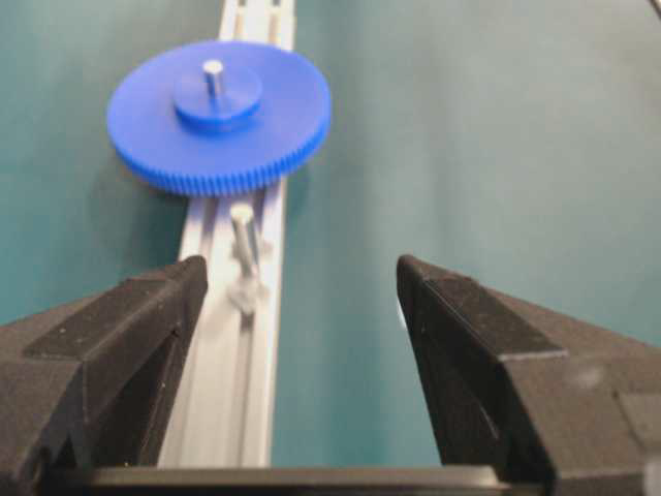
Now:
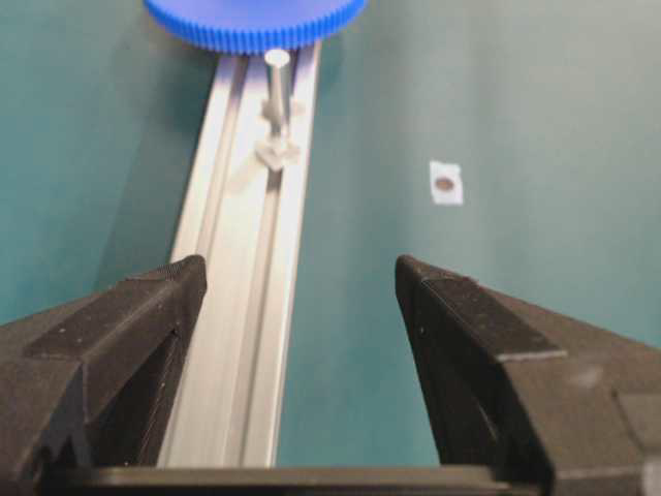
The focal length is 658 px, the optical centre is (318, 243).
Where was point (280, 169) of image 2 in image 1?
[252, 312]
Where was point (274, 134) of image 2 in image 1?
[244, 276]
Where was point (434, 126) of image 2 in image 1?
[399, 248]
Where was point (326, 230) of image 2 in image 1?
[301, 365]
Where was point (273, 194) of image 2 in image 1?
[246, 335]
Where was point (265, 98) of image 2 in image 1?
[234, 242]
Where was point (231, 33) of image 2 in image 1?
[199, 179]
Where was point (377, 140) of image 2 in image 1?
[345, 266]
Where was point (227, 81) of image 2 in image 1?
[198, 221]
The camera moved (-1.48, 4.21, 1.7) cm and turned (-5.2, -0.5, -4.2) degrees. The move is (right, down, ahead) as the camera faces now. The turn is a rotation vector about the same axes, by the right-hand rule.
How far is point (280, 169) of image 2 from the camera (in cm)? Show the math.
Match in image 1: (252, 312)
Lens distortion: small
Without the rotation = (252, 312) rotated by (5.2, 0.5, 4.2) degrees = (255, 247)
Disparity in y = 247 − 169 = 78 px
Pixels from centre = 247 − 243 = 4 px
Depth = (focal length × move down − pixels from centre × move ahead) ÷ disparity = (658 × 4.21 − 4 × 1.7) ÷ 78 = (2770.18 − 6.8) ÷ 78 = 2763.38 ÷ 78 = 35.4 cm
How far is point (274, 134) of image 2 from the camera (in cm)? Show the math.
Match in image 1: (244, 276)
Lens distortion: small
Without the rotation = (244, 276) rotated by (5.2, 0.5, 4.2) degrees = (250, 211)
Disparity in y = 211 − 134 = 77 px
Pixels from centre = 211 − 243 = -32 px
Depth = (focal length × move down − pixels from centre × move ahead) ÷ disparity = (658 × 4.21 − (-32) × 1.7) ÷ 77 = (2770.18 − (-54.4)) ÷ 77 = 2824.58 ÷ 77 = 36.7 cm
